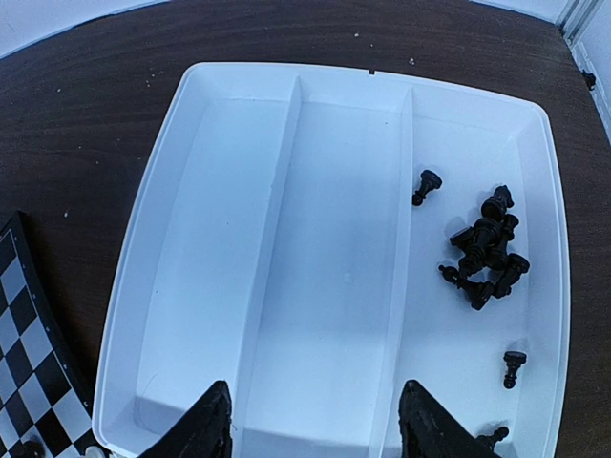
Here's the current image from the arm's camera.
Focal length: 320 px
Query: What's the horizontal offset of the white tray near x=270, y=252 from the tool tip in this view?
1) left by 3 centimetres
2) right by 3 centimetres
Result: 1) left by 3 centimetres
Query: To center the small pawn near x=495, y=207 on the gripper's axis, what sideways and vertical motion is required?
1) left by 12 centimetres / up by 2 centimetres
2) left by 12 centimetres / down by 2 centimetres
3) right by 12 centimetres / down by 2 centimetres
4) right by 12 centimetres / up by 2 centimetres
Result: 4) right by 12 centimetres / up by 2 centimetres
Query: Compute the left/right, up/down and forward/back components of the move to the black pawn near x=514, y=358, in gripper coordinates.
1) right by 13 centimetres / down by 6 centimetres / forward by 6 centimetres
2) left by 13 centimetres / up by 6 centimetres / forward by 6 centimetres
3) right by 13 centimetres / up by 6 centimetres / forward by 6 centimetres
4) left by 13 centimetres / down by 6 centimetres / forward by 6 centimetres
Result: 1) right by 13 centimetres / down by 6 centimetres / forward by 6 centimetres
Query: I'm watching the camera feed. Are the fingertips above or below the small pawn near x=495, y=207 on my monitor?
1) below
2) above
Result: 1) below
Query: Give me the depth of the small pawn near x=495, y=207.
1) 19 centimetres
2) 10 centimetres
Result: 1) 19 centimetres
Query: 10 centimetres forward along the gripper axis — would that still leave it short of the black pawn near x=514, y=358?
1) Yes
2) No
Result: 2) No
